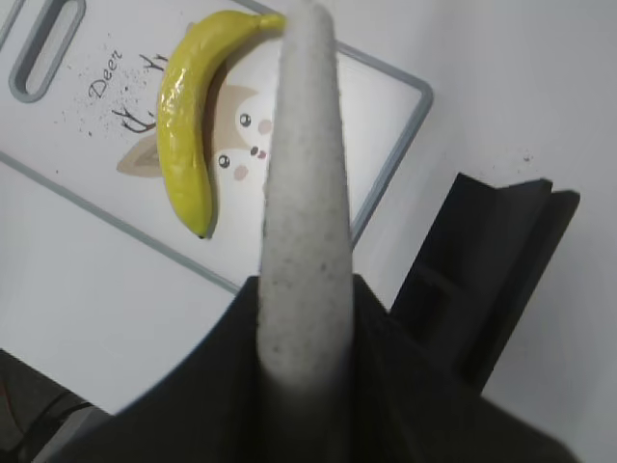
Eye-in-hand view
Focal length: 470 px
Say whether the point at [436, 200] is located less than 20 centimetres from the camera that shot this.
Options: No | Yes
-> No
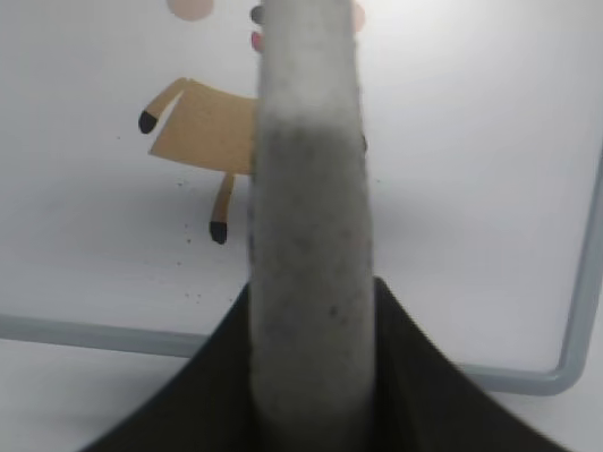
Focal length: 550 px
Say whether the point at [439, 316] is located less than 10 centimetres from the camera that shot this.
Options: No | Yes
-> No
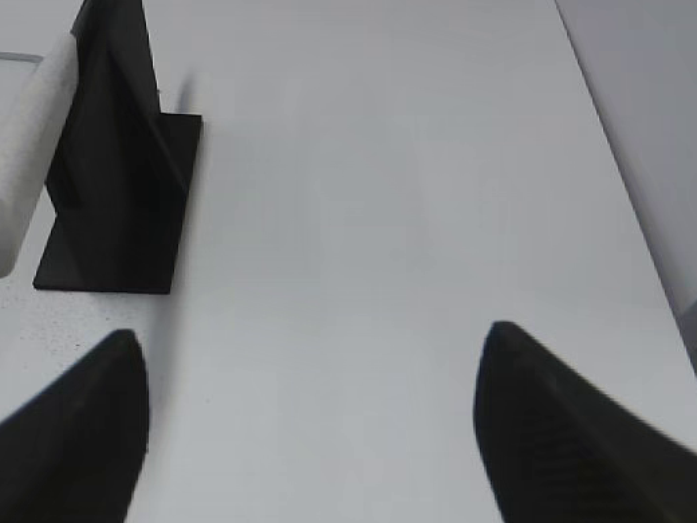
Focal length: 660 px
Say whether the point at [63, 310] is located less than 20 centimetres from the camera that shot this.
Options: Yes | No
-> No
